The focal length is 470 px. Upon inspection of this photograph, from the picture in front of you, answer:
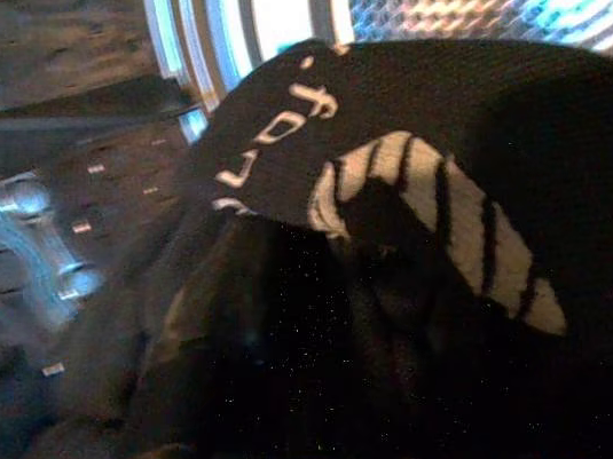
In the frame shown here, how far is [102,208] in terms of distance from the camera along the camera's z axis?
1.097 ft

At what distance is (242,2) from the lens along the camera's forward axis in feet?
1.26

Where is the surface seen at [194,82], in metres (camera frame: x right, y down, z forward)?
(-0.095, -0.125, 0.387)

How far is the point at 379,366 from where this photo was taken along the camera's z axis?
8.1 cm

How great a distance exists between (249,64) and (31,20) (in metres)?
0.17

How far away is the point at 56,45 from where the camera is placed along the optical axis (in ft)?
1.05

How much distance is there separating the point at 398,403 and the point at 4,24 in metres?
0.34

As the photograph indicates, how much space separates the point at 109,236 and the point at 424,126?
314 millimetres

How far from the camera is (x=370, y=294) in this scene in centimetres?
8.0

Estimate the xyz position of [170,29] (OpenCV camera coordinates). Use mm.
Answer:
(-114, -168, 378)

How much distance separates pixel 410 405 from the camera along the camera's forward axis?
0.08 metres

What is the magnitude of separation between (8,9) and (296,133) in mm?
317

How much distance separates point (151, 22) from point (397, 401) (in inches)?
15.19

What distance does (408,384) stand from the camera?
0.264ft

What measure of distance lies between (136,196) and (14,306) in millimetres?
108

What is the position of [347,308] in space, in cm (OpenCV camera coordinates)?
(0.7, 1.4, 8.1)

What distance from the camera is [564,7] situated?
326mm

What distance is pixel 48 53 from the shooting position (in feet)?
1.04
